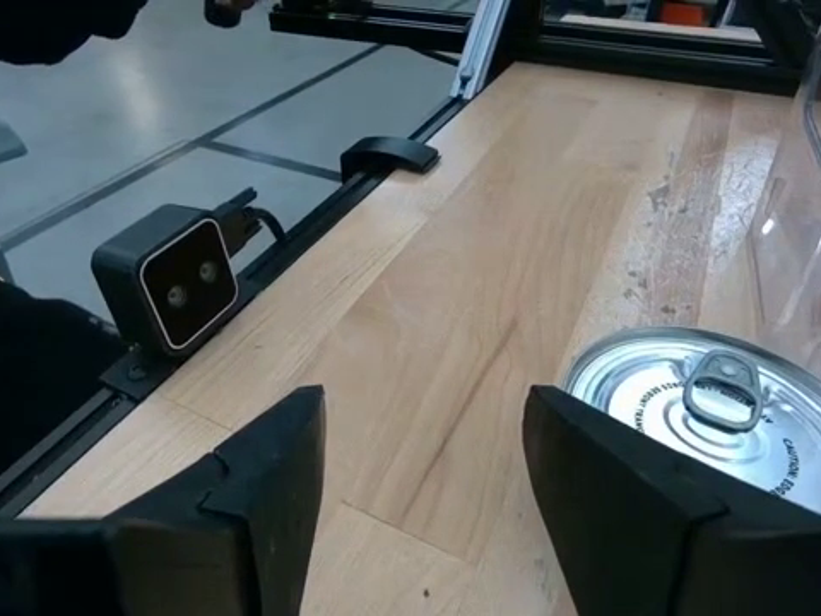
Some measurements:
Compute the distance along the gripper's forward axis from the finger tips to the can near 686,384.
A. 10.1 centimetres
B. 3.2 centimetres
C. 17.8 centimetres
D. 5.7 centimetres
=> D. 5.7 centimetres
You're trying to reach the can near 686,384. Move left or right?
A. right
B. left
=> A. right
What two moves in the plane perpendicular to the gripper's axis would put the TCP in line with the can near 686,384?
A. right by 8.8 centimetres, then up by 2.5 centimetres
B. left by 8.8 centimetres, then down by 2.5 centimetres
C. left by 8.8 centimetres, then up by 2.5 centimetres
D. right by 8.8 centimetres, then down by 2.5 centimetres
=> D. right by 8.8 centimetres, then down by 2.5 centimetres
